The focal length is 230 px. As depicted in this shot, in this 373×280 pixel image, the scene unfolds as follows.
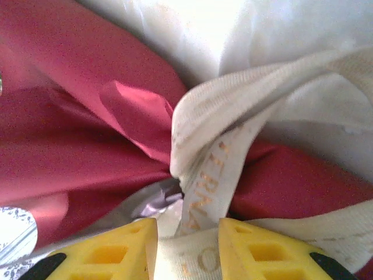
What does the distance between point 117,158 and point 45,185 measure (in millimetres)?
35

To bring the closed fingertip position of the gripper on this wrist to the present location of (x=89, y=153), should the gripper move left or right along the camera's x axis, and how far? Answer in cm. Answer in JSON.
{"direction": "left", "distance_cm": 4.9}

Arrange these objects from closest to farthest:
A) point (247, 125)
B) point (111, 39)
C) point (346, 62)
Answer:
point (346, 62)
point (247, 125)
point (111, 39)

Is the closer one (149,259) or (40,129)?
(149,259)

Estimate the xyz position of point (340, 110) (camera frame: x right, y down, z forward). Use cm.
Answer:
(5.8, -1.2, 8.6)

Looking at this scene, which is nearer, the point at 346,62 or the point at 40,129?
the point at 346,62

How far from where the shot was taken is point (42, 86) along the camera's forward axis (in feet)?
0.460

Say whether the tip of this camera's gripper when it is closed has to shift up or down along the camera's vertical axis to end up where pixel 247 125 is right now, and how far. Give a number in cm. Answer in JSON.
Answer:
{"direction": "up", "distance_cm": 4.2}

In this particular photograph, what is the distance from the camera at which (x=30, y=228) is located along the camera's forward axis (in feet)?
2.351

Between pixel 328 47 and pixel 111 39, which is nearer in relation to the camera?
pixel 328 47

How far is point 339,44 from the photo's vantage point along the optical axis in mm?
72

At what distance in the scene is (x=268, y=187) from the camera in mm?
85

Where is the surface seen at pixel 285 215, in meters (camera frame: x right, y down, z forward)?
(0.034, 0.025, 0.079)

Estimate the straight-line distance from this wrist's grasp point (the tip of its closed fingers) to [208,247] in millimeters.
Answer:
11

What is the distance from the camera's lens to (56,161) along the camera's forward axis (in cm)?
11.0

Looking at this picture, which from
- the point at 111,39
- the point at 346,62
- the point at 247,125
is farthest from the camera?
the point at 111,39

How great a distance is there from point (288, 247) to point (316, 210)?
0.017 m

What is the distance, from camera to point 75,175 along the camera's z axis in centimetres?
10.9

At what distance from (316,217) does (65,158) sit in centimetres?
10.9

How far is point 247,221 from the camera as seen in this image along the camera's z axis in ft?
0.304

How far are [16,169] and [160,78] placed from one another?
0.261ft

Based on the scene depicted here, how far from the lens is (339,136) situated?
93 mm

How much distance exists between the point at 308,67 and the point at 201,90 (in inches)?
1.58

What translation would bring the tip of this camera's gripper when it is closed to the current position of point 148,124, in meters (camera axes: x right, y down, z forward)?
(-0.018, -0.044, 0.013)

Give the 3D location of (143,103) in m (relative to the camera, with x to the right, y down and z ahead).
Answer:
(-0.019, -0.018, 0.104)

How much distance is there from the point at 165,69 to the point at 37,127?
77 mm

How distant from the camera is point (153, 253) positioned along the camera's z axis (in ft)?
0.286
